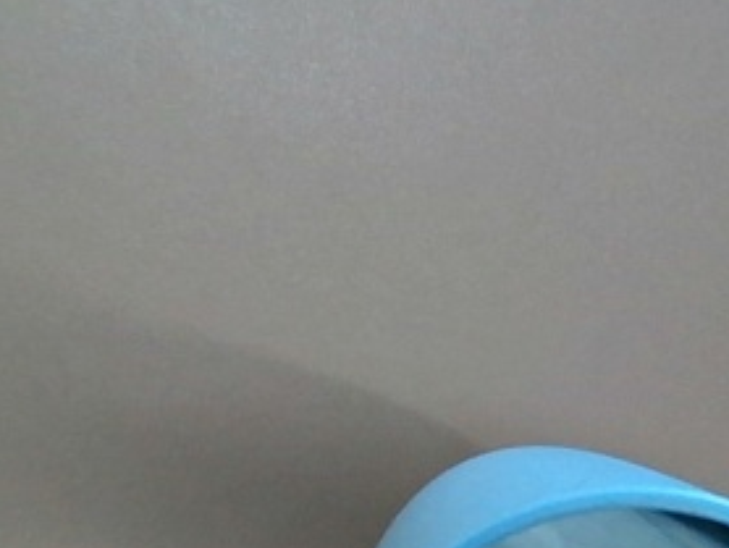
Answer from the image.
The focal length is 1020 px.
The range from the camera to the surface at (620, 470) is 16.2cm.
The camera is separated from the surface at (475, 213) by 24.4cm.
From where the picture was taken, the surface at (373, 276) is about 24.5cm away.
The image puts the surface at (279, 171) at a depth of 24.4cm.
